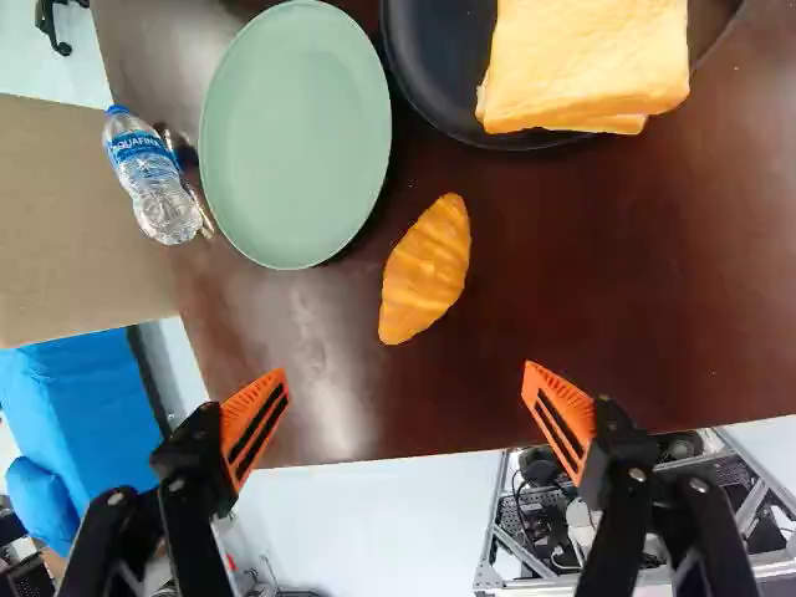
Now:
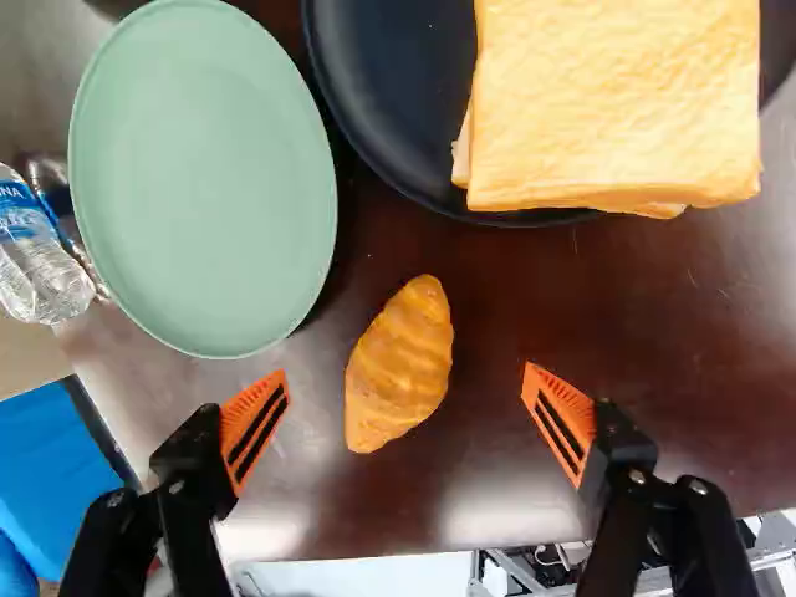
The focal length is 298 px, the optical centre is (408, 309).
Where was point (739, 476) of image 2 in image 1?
[721, 376]
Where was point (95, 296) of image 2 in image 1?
[200, 227]
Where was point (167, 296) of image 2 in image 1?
[256, 223]
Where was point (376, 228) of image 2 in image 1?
[418, 162]
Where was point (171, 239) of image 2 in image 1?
[265, 178]
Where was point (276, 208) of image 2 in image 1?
[345, 149]
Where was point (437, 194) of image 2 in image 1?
[465, 129]
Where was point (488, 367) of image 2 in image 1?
[498, 274]
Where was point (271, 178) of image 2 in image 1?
[344, 126]
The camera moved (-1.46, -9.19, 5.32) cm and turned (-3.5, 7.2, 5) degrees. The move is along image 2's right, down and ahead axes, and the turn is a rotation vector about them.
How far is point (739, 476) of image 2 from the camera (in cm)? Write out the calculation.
Same point in image 1: (721, 376)
Lens distortion: too large to triangulate
Depth by eye: about 18.3 cm
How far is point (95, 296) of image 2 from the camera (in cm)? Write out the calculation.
Same point in image 1: (200, 227)
Lens distortion: small
With the camera's turn undone = (200, 227) rotated by (3.5, -7.2, -5) degrees = (126, 220)
Disparity in y = 220 - 296 = -76 px
Pixels from centre = 220 - 309 = -89 px
Depth = (focal length * move down - pixels from centre * move ahead) / disparity = (298 * (-9.19) - (-89) * 5.32) / (-76) = (-2738.62 - (-473.48)) / (-76) = -2265.14 / (-76) = 29.8 cm
